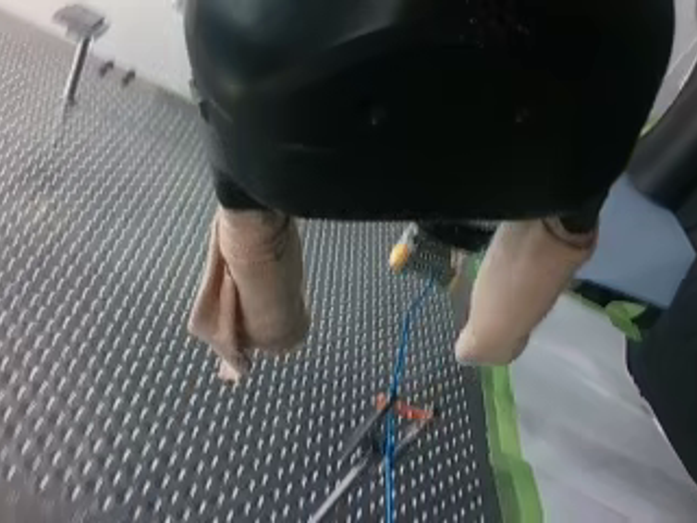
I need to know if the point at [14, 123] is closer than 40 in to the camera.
Yes
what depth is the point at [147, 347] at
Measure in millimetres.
That's 536 mm.
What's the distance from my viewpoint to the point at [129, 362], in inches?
The depth is 20.3 in.
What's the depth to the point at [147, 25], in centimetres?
Maybe 115.6 cm.
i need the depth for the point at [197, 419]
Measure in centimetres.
Close to 50.3 cm.
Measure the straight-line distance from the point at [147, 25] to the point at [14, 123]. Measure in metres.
I get 0.532 m.
